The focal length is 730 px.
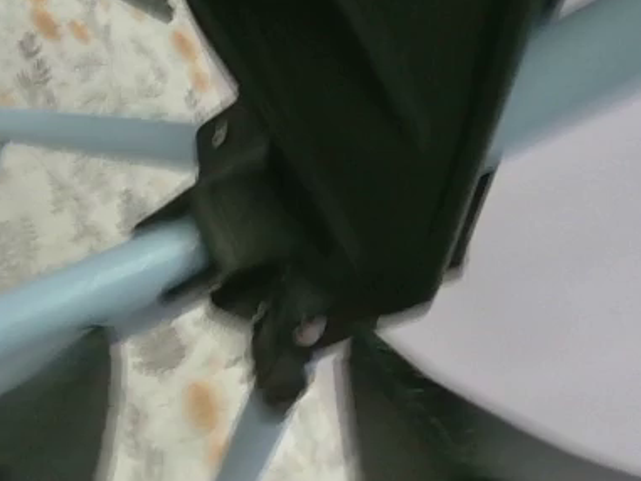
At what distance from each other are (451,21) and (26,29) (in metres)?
0.487

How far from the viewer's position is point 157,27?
0.703m

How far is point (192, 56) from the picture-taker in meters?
0.739

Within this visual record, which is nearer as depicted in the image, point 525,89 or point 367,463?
point 367,463

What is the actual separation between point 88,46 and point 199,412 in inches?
12.32

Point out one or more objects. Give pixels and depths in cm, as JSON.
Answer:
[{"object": "black leg hub", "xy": [333, 58], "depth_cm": 12.9}]

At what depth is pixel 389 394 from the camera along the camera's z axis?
102mm

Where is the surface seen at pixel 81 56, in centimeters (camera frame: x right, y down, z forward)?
(-19.5, -15.0, 57.4)

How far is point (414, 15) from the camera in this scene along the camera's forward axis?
0.123 metres

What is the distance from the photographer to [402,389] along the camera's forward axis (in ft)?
0.341

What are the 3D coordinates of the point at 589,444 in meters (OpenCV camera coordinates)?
(0.202, 0.156, 0.579)

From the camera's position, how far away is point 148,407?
47.2cm

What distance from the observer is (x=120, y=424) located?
444mm

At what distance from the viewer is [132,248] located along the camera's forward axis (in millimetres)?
135

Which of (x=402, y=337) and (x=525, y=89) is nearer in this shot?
(x=525, y=89)

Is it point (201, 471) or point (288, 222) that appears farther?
point (201, 471)

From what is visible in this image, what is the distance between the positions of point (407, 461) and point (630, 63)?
81mm

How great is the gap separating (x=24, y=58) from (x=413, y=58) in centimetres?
46.2
